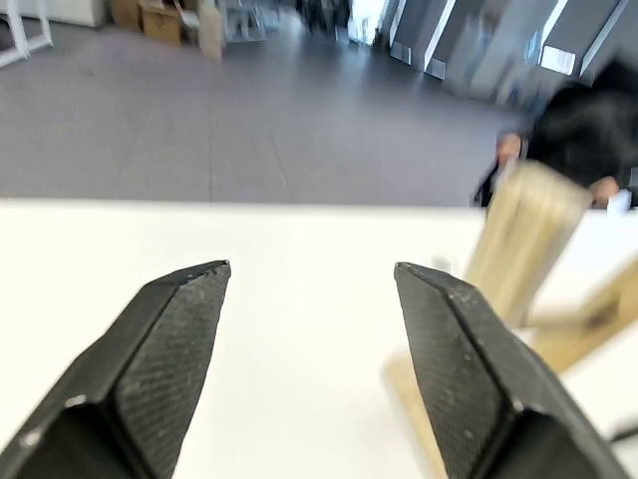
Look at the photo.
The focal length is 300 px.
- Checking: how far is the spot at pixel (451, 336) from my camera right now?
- About 63 mm
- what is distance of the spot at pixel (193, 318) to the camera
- About 76 mm
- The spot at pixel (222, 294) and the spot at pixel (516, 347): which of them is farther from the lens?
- The spot at pixel (222, 294)
